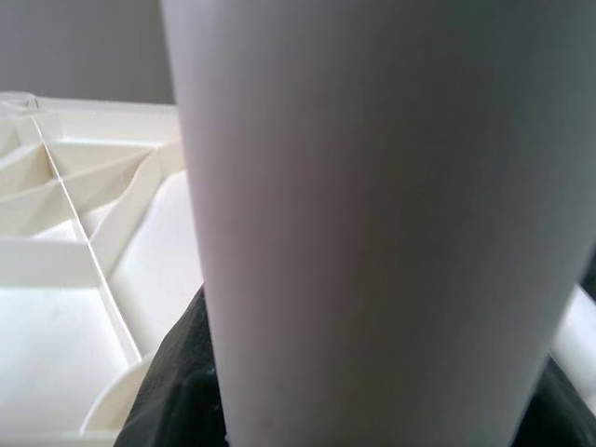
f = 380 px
point (589, 150) ↔ the leg at pixel (373, 214) distance: 1.1 in
distance from camera to the leg at pixel (373, 214): 1.8 in
point (475, 240) depth (from camera): 1.8 in
point (110, 336) observed depth: 8.2 in
camera distance difference point (61, 307) vs point (406, 90): 7.5 in
